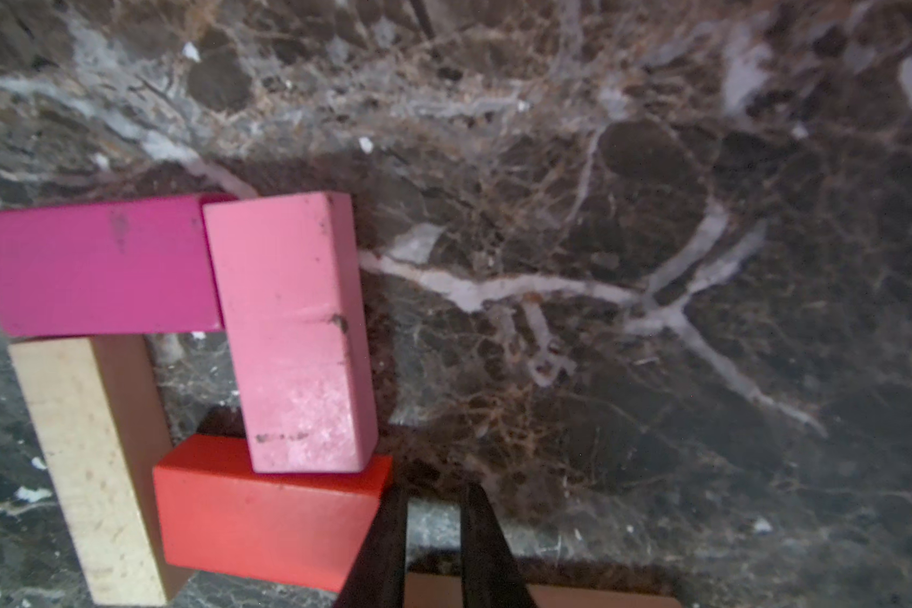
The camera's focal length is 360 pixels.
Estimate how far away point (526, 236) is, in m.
0.09
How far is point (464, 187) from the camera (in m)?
0.09
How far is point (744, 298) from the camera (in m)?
0.08
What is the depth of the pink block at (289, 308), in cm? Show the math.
Real size ~ 6.0 cm
Opposite edges: (276, 197), (309, 472)
Size in pixels = sqrt((309 - 276)**2 + (472 - 197)**2) = 277 px
Depth = focal length * real size / size in pixels = 360 * 6.0 / 277 = 7.8 cm
